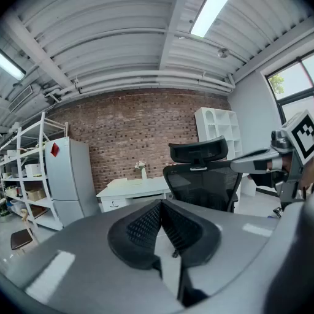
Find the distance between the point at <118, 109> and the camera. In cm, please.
159.3 cm
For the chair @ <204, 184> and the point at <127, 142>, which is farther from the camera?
the point at <127, 142>
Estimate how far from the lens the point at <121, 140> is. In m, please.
1.610 m
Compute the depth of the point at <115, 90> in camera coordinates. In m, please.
1.560 m
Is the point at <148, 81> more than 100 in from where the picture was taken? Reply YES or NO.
NO
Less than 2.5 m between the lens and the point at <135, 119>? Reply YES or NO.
YES
